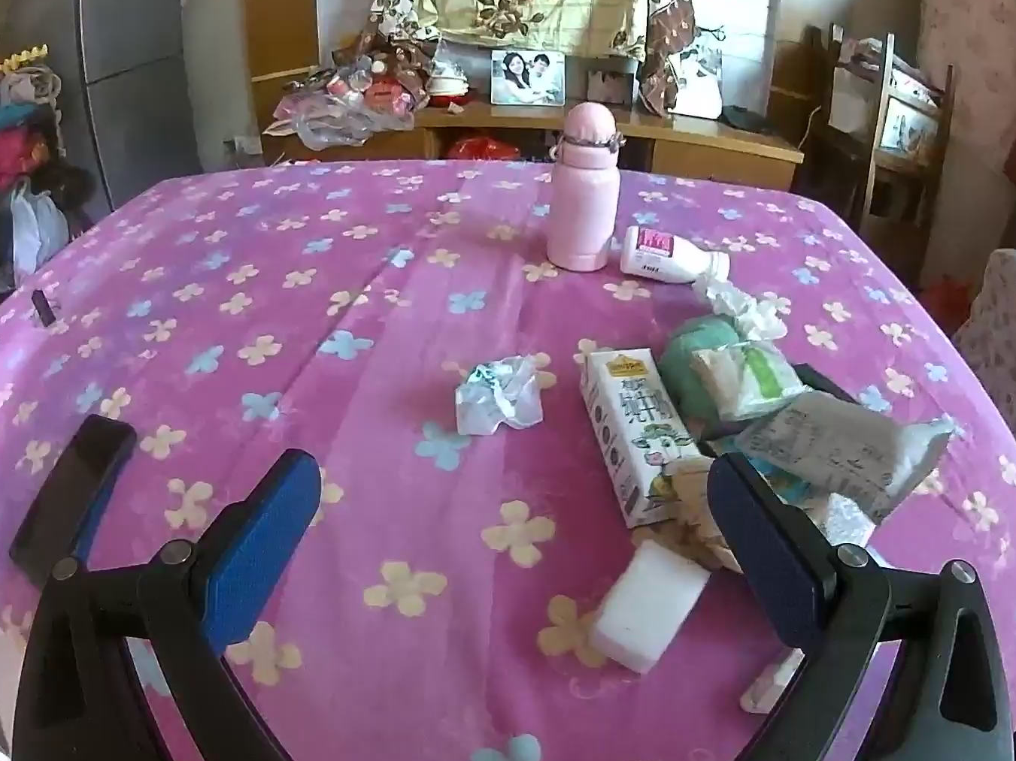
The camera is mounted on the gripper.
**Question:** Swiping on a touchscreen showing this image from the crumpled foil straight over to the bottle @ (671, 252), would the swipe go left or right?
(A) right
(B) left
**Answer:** (A) right

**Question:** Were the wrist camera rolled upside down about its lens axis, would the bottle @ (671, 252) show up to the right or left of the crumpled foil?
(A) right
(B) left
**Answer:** (B) left

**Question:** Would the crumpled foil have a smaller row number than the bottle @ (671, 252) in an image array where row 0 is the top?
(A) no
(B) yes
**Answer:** (A) no

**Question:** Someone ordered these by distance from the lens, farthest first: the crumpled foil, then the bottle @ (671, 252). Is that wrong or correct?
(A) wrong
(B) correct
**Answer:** (A) wrong

